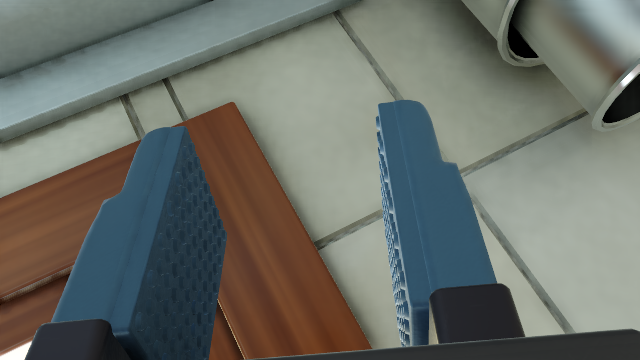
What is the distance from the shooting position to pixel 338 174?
421 mm

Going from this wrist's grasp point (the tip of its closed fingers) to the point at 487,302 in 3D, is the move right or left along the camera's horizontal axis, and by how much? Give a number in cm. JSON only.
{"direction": "right", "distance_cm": 2.9}

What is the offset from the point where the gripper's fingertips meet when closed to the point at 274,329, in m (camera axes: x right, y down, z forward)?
(-0.023, 0.097, 0.217)

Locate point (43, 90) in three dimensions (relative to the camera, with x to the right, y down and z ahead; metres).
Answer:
(-0.223, -0.072, 0.435)

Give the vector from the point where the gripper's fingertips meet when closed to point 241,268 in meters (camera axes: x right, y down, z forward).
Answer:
(-0.047, 0.061, 0.235)

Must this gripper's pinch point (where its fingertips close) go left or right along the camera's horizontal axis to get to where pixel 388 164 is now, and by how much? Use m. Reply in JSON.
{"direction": "right", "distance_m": 0.019}

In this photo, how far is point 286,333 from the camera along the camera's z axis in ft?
1.14

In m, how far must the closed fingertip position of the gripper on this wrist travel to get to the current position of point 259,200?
0.26

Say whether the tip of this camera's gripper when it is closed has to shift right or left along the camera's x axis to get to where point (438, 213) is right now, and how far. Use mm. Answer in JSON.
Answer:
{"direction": "right", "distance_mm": 26}

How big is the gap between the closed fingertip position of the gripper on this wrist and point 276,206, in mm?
258

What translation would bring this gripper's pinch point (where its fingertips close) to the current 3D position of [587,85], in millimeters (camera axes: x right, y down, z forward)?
(166, -56, 192)

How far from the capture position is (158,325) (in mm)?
92

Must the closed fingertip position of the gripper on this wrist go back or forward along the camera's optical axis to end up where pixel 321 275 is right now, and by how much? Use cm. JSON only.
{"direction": "forward", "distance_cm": 23.3}

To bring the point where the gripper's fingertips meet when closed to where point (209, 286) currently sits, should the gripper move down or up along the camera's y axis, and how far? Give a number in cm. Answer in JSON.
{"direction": "down", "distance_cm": 2.5}

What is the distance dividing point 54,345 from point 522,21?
1.139 feet

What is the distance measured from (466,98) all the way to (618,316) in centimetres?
20.0

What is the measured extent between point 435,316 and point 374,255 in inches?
12.55

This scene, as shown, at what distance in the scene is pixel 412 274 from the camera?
0.08 metres

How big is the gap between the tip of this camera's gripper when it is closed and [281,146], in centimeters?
30.3

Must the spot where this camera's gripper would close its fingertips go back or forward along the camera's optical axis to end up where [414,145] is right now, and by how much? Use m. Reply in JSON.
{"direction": "back", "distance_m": 0.028}
